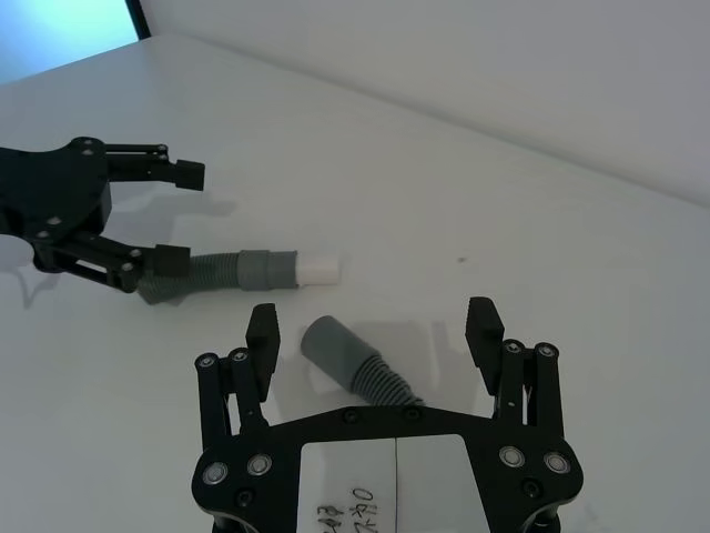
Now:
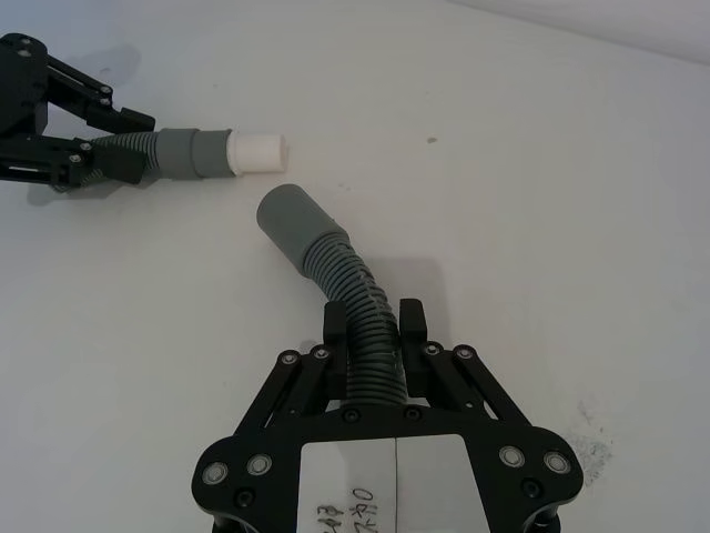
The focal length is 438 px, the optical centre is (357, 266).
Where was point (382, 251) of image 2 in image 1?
[422, 361]
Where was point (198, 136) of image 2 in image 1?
[270, 256]
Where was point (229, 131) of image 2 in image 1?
[295, 252]
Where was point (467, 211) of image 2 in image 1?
hidden
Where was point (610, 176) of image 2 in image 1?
[615, 301]
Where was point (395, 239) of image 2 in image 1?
[433, 351]
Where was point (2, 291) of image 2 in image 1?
[100, 379]
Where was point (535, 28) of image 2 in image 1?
[548, 162]
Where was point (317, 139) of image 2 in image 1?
[366, 255]
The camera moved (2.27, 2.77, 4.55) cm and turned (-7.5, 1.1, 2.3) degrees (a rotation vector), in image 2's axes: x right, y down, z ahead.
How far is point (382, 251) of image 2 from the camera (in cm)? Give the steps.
Match in image 1: (422, 361)
Lens distortion: small
Corrected for the turn = (422, 361) rotated by (7.5, -1.1, -2.3) degrees = (415, 300)
Disparity in y = 300 - 251 = 49 px
Pixels from centre = 300 - 266 = 34 px
Depth = (focal length × move down - pixels from centre × move ahead) / disparity = (438 × 2.77 - 34 × 4.55) / 49 = (1213.26 - 154.7) / 49 = 1058.56 / 49 = 21.6 cm
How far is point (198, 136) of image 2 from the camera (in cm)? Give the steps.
Match in image 1: (270, 256)
Lens distortion: small
Corrected for the turn = (270, 256) rotated by (7.5, -1.1, -2.3) degrees = (259, 202)
Disparity in y = 202 - 136 = 66 px
Pixels from centre = 202 - 266 = -64 px
Depth = (focal length × move down - pixels from centre × move ahead) / disparity = (438 × 2.77 - (-64) × 4.55) / 66 = (1213.26 - (-291.2)) / 66 = 1504.46 / 66 = 22.8 cm
